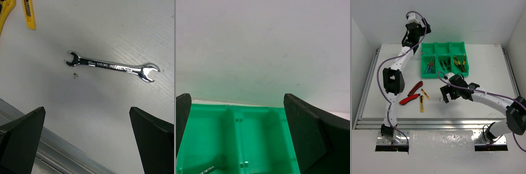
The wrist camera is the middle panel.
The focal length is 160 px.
Question: Estimate the distance between the camera and the tray at <234, 110>.
A) 14.0 inches B) 26.4 inches
Answer: A) 14.0 inches

Question: Looking at the image, does the tray at <234, 110> sit to the right of the end effector?
A) Yes B) No
Answer: B) No

